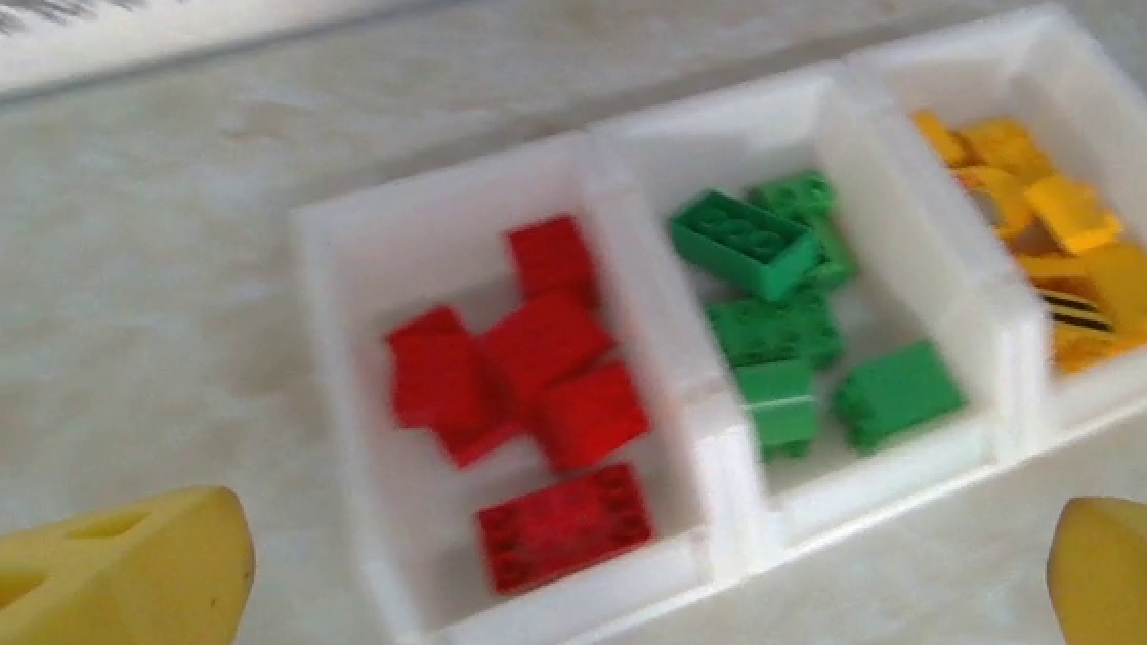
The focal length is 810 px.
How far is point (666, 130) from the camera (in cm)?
34.2
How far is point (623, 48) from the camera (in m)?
0.472
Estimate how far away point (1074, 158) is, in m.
0.392
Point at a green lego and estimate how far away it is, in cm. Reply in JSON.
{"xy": [744, 244], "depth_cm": 35.3}
